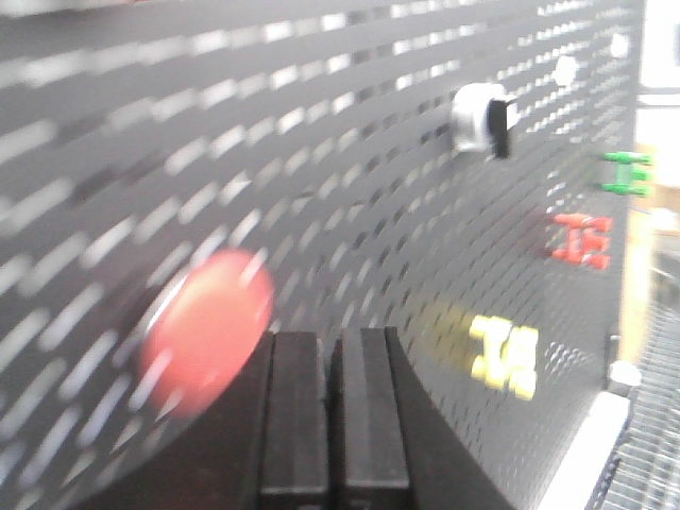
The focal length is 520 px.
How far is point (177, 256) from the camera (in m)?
0.17
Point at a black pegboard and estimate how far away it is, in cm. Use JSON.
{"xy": [352, 211], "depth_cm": 23.8}
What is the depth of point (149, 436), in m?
0.17
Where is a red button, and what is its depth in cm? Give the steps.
Position in the image: (207, 329)
Edges: (155, 405), (259, 256)
Size in the image = √((259 − 155)² + (405 − 256)²) = 182 px
True size ≈ 6.1 cm
Distance from the camera = focal length × true size / size in the image = 520 × 6.1 / 182 = 17.4 cm
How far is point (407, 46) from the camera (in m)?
0.24
